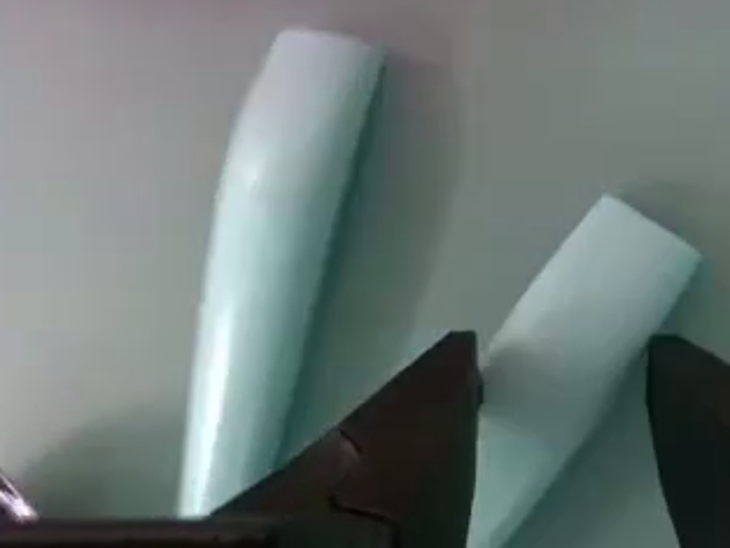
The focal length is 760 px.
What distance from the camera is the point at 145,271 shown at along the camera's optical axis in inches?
5.96

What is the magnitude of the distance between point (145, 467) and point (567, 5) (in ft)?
0.376

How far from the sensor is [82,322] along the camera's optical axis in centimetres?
15.8

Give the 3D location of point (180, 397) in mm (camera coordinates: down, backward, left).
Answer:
(23, -150, 33)

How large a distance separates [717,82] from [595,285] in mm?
36

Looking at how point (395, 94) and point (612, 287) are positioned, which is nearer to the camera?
point (612, 287)

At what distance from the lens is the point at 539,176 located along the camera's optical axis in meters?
0.118

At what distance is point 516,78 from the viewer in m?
0.119

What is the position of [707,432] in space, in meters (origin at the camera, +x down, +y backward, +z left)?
(0.017, -0.078, -0.037)

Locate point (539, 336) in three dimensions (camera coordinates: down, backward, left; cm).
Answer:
(1.0, -11.2, -2.7)

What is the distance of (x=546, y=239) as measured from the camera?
11.8cm

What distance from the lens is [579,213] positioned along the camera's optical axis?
0.116 metres

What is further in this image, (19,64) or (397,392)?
(19,64)

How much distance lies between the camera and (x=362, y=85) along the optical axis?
0.406 feet

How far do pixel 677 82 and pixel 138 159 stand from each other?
0.325ft

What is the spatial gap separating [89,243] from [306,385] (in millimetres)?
53

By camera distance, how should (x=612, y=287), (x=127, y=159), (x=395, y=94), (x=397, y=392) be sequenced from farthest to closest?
(x=127, y=159) > (x=395, y=94) > (x=612, y=287) > (x=397, y=392)

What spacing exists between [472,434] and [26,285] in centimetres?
10.9

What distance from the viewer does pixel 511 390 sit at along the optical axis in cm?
11.4

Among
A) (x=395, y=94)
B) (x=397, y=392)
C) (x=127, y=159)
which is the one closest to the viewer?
(x=397, y=392)

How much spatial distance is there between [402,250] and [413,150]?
17 millimetres

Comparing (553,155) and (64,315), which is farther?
(64,315)

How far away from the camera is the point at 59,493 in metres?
0.164
